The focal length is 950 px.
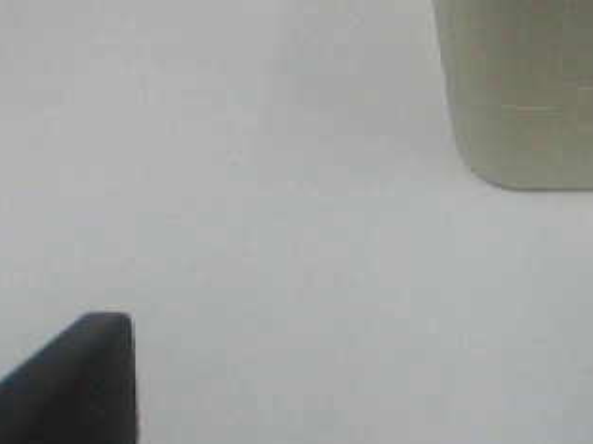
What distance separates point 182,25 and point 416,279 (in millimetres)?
203

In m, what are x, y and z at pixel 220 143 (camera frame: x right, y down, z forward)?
(-0.037, -0.038, 0.468)

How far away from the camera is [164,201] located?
1.487ft

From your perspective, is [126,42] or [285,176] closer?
[285,176]

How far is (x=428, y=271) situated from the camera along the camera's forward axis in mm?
411

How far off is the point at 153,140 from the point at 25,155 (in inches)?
2.46

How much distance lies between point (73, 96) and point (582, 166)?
26.0 cm

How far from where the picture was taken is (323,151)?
456 millimetres

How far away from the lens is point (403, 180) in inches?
17.33

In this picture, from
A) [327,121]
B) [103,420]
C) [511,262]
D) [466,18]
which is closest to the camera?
[103,420]

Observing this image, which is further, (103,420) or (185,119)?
(185,119)

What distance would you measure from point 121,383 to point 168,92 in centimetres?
38.6

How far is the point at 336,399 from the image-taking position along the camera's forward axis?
0.386 meters

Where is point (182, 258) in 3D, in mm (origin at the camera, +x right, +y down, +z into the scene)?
(-50, 16, 434)

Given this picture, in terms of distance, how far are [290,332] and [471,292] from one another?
0.255ft

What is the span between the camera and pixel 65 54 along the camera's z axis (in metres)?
0.516

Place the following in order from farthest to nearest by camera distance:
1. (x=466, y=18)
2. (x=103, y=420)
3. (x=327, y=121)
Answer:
(x=327, y=121), (x=466, y=18), (x=103, y=420)

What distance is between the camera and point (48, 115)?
0.494 metres

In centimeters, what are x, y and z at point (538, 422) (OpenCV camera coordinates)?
(9.3, 7.6, 36.8)

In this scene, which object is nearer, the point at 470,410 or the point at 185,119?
the point at 470,410

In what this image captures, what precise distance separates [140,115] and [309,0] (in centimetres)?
11.2

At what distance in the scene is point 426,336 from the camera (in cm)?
39.5

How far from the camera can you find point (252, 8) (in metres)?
0.517
